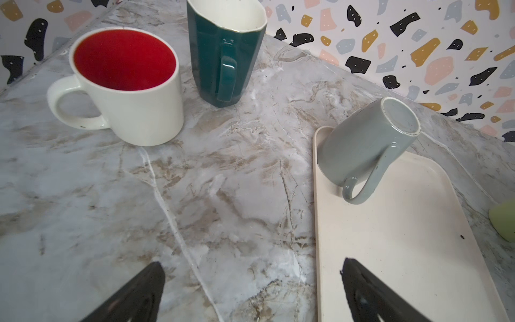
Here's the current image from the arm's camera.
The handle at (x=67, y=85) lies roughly 201 millimeters from the fingertips.
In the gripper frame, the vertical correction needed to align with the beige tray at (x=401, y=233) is 105 millimeters down.
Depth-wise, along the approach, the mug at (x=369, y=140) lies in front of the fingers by 129 millimeters.
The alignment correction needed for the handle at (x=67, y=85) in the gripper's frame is 155 millimeters left and 78 millimeters up.
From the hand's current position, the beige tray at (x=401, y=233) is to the right.
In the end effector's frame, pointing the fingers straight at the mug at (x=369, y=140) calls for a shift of 127 millimeters right and 23 millimeters up.
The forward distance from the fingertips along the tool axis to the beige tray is 127 millimeters.
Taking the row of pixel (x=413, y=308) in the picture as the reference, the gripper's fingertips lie above it.
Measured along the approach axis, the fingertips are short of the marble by 103 millimeters.
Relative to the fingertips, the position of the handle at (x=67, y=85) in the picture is higher.
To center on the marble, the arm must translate left.
